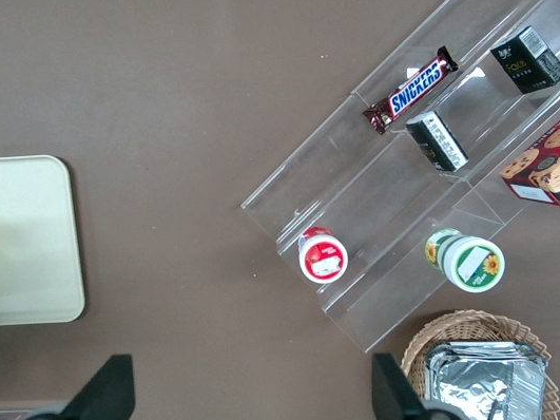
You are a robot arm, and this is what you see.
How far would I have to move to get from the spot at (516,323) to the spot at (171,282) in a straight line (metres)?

approximately 0.51 metres

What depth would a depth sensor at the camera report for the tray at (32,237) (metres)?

approximately 0.63 metres

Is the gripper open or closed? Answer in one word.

Open

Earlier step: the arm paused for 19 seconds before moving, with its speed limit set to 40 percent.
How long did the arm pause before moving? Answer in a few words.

19 seconds

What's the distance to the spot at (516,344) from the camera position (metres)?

approximately 0.60 metres

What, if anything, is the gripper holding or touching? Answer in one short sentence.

The gripper is not holding or touching anything.

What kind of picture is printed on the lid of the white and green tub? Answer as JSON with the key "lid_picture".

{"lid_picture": "flower"}

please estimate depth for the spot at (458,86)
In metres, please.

approximately 0.53 metres

